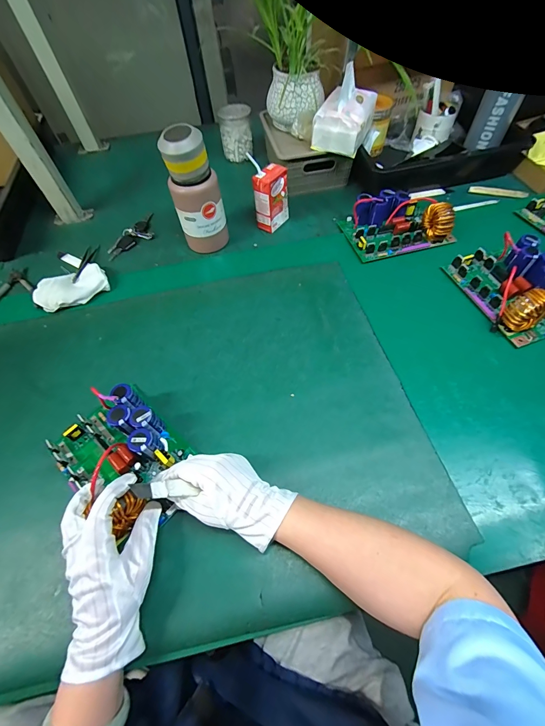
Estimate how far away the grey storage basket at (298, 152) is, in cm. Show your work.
Opposite edges: (258, 115), (351, 167)
Physical size ~ 25.4 cm
Apparent size = sqrt((351 - 258)**2 + (167 - 115)**2) = 107 px
Focal length ~ 310 px
Distance from the camera = focal length * physical size / apparent size = 310 * 25.4 / 107 = 73.6 cm
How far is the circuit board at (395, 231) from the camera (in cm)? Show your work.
Opposite edges: (342, 233), (453, 208)
Physical size ~ 22.6 cm
Apparent size = sqrt((453 - 342)**2 + (233 - 208)**2) = 114 px
Distance from the camera = focal length * physical size / apparent size = 310 * 22.6 / 114 = 61.5 cm
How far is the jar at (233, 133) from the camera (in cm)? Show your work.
Opposite edges: (233, 103), (237, 163)
Physical size ~ 15.5 cm
Apparent size = sqrt((237 - 233)**2 + (163 - 103)**2) = 60 px
Distance from the camera = focal length * physical size / apparent size = 310 * 15.5 / 60 = 80.1 cm
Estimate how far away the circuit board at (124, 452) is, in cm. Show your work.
Opposite edges: (45, 441), (130, 531)
Physical size ~ 15.6 cm
Apparent size = sqrt((130 - 45)**2 + (531 - 441)**2) = 124 px
Distance from the camera = focal length * physical size / apparent size = 310 * 15.6 / 124 = 39.0 cm
